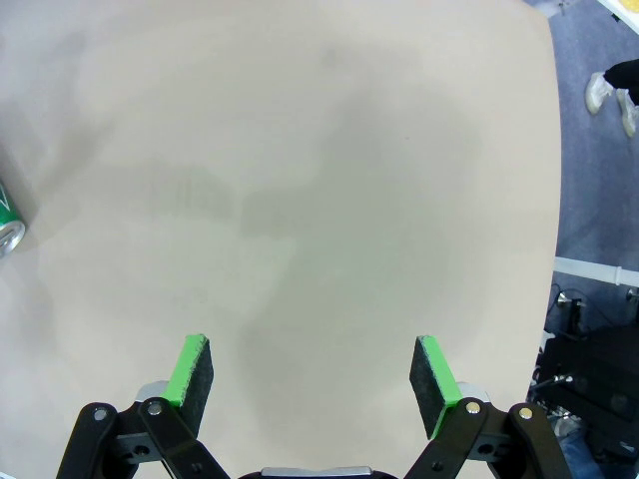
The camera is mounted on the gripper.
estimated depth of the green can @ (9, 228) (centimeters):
20.8
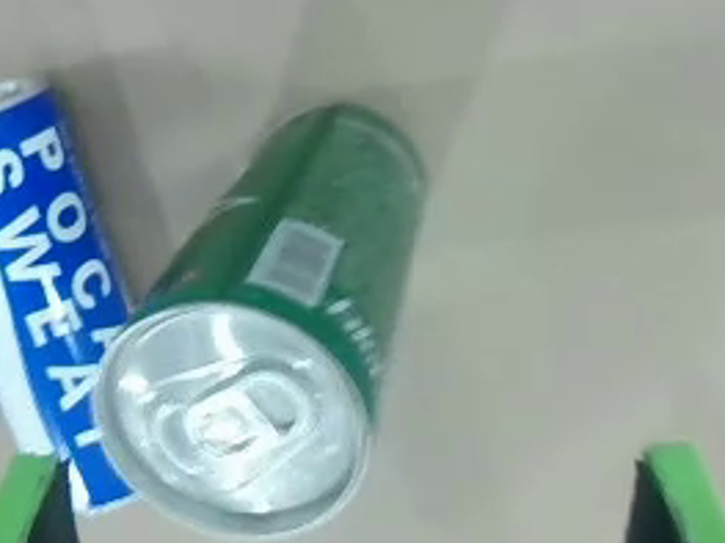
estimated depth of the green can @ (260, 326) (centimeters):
17.0
